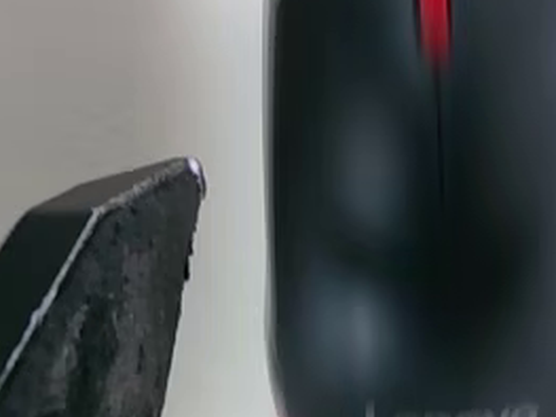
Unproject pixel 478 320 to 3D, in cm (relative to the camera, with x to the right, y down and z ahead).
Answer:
(3.0, 1.7, 12.3)

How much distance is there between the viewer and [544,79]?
5.21 inches

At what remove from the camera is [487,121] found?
12.8 cm

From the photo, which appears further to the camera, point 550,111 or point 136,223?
point 550,111

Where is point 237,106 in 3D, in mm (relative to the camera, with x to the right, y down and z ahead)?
(-8, -20, 160)

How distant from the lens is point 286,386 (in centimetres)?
13.8

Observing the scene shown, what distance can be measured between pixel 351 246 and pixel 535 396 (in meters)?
0.04

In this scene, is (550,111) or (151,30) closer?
(550,111)

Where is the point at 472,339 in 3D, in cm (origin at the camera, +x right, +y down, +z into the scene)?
(2.9, 2.0, 12.3)

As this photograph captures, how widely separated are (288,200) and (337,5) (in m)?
0.03

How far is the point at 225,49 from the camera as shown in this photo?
0.16 m

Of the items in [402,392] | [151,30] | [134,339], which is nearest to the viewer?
[134,339]

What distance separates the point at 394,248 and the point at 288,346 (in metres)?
0.03

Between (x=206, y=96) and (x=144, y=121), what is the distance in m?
0.01

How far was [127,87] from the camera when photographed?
163mm

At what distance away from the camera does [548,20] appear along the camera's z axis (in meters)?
0.14

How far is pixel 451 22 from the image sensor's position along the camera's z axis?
0.423 feet

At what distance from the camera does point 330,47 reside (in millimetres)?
135

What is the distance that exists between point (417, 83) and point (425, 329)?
38mm

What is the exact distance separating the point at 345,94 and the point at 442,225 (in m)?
0.03

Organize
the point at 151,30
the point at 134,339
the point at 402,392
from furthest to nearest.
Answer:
1. the point at 151,30
2. the point at 402,392
3. the point at 134,339

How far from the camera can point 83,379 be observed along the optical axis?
71 mm
